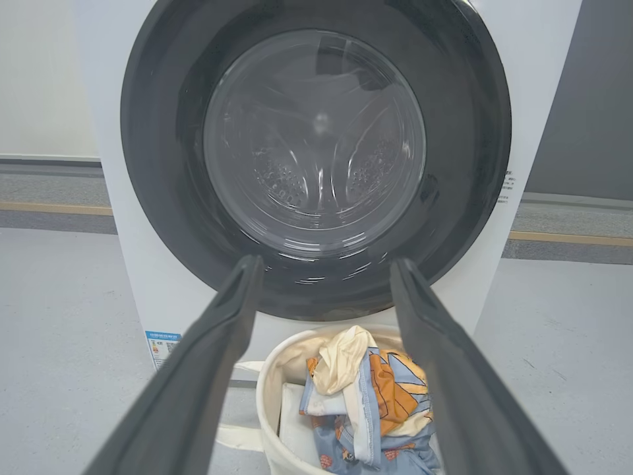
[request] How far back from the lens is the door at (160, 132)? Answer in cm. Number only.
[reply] 46.1
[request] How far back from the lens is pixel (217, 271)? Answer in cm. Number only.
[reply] 52.4
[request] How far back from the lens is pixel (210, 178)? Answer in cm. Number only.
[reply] 52.4
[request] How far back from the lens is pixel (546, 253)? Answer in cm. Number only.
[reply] 128.5
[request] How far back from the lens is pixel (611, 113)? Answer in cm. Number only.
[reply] 142.9
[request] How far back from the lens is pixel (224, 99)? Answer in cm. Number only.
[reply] 47.5
